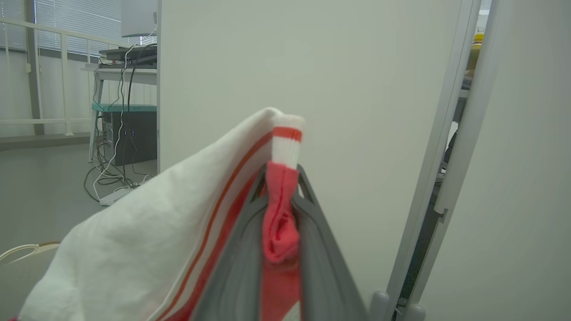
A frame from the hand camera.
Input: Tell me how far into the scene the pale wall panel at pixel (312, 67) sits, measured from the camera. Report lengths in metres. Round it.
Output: 0.59
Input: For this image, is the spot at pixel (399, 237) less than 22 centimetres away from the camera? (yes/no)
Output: no
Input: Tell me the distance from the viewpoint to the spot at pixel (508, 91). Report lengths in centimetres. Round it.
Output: 41
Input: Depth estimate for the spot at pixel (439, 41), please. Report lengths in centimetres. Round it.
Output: 41
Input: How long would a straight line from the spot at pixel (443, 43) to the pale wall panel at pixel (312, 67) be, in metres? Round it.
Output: 0.29
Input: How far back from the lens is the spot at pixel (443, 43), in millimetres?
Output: 403
